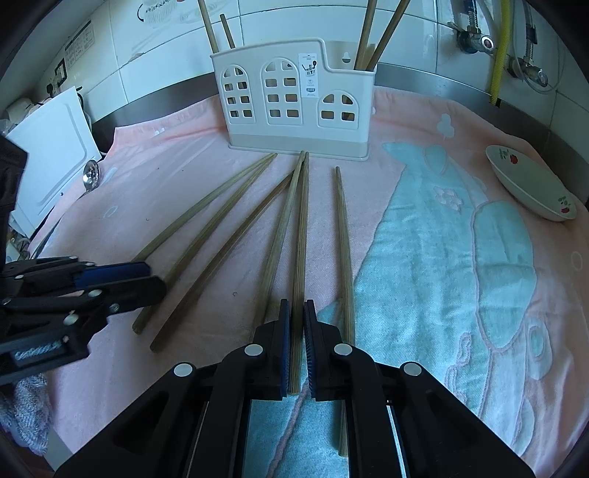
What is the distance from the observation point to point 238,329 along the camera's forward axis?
0.12 meters

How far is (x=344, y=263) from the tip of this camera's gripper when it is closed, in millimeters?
45

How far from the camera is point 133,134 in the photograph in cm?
38.0

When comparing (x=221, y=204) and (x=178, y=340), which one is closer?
(x=178, y=340)

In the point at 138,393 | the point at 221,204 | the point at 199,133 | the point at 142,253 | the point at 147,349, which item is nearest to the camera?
the point at 138,393

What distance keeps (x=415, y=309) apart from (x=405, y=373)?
6.8 cm

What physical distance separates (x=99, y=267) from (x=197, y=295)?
0.07 meters

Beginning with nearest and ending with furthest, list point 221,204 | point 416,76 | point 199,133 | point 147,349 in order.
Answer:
point 147,349 → point 221,204 → point 416,76 → point 199,133

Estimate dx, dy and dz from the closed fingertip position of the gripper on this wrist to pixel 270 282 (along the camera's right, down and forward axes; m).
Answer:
(-0.016, -0.016, 0.013)

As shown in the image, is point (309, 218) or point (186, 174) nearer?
point (309, 218)

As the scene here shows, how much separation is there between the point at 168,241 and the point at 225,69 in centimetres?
21.1

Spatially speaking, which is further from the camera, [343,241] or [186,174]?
[186,174]

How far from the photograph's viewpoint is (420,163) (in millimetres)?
239

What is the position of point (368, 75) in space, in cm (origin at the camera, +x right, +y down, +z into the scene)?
(7.4, -17.3, 16.6)

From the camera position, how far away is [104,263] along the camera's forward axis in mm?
166

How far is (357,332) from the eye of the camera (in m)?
0.12

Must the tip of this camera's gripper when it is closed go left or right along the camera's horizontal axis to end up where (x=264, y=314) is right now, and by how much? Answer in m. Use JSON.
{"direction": "left", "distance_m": 0.018}

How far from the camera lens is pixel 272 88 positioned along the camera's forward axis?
20.3 centimetres

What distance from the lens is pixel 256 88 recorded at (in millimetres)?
208

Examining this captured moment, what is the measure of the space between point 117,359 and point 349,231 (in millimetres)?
197

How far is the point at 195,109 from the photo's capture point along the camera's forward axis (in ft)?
1.10

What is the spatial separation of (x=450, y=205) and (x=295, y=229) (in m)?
0.16

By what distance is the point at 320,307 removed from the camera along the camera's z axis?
0.429 ft

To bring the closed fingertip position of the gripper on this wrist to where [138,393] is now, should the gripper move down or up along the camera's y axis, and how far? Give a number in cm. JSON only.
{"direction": "down", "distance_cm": 5.3}

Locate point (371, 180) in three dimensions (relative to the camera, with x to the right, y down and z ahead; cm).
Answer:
(7.9, -7.1, 21.3)

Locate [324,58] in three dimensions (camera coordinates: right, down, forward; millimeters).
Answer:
(29, -187, 160)

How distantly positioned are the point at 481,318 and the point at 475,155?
28.5cm
